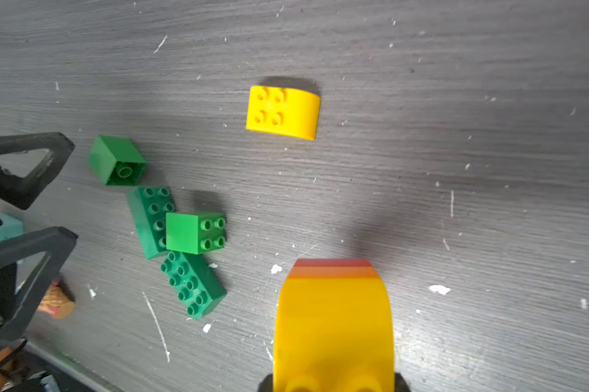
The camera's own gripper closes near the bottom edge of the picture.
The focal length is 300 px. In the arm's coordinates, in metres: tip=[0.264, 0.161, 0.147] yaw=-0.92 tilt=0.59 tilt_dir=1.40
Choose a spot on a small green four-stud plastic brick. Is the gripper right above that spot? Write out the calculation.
Small green four-stud plastic brick: at (117, 163)
Spot straight below the gripper: (339, 388)
Gap right in the image: about -0.298 m
Gap up in the image: about 0.091 m
Image right, in the arm's axes = (cos(yaw), sin(yaw)) = (cos(-0.92), sin(-0.92)) = (0.606, -0.796)
Image up, in the arm's axes = (-sin(yaw), cos(yaw)) = (0.796, 0.606)
Move = gap right * image right + gap up * image up = -0.298 * (0.606, -0.796) + 0.091 * (0.796, 0.606) = (-0.108, 0.292) m
New position = tip + move = (0.264, 0.161) + (-0.108, 0.292) = (0.156, 0.453) m
Distance to move = sqrt((-0.108)^2 + 0.292^2) = 0.311 m
Lined up (within 0.02 m)? 0.311 >= 0.02, so no
